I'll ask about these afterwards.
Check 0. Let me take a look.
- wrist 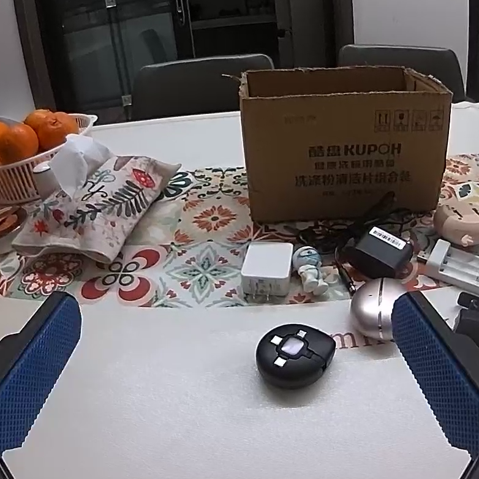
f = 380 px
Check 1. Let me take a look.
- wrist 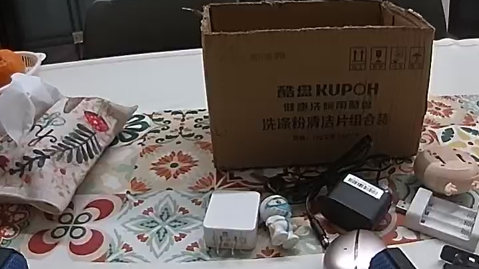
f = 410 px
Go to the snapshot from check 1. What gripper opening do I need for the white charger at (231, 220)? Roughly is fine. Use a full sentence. A grasp on the white charger at (231, 220) requires a jaw opening of about 5 centimetres.
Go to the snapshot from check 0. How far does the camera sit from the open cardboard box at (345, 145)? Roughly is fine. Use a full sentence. Looking through the camera, the open cardboard box at (345, 145) is about 38 centimetres away.
